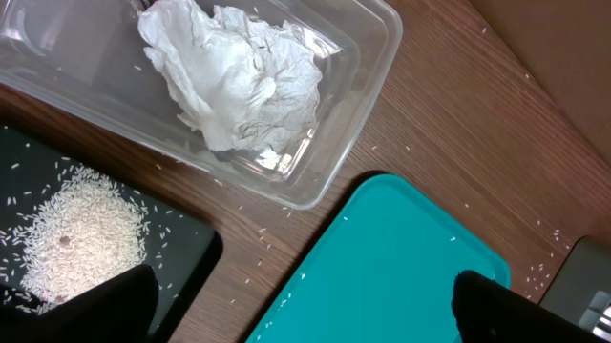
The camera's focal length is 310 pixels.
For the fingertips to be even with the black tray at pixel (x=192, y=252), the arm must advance 19.9 centimeters.
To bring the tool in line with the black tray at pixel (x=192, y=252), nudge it left.
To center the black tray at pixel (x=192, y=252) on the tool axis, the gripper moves 12.7 centimeters to the left and 15.9 centimeters down.
